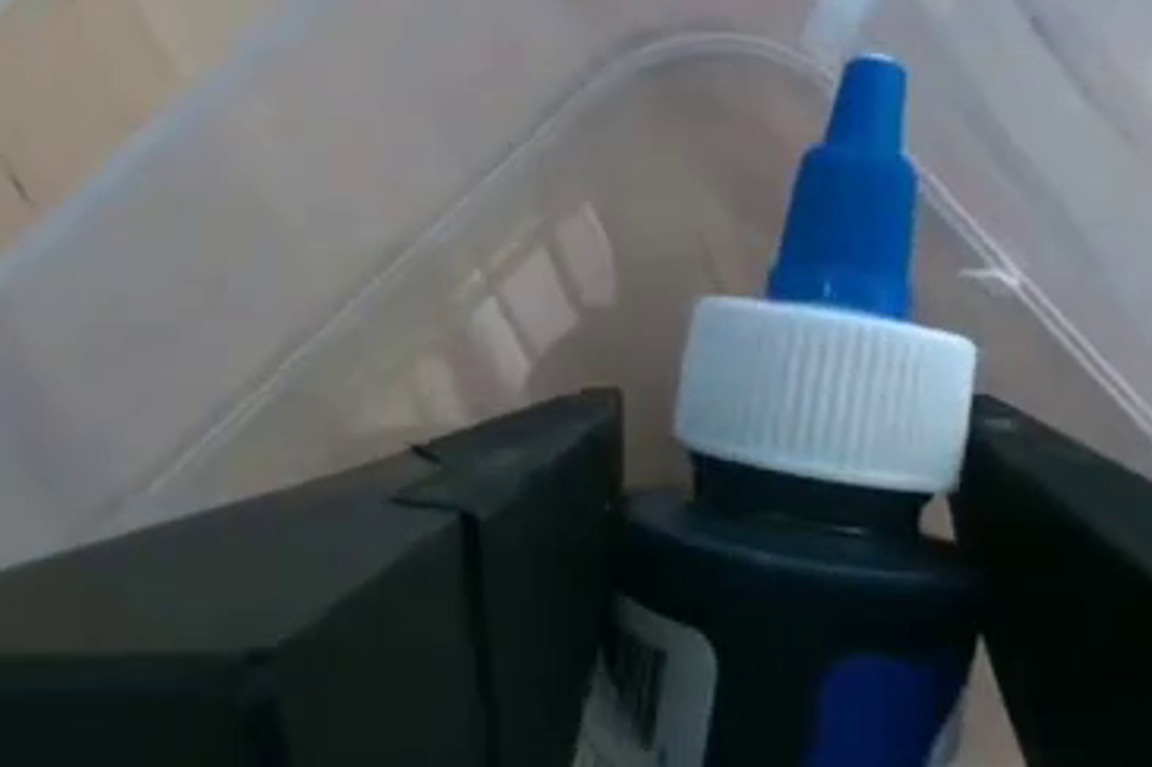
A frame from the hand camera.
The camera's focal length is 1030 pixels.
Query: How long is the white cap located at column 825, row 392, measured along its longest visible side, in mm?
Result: 25 mm
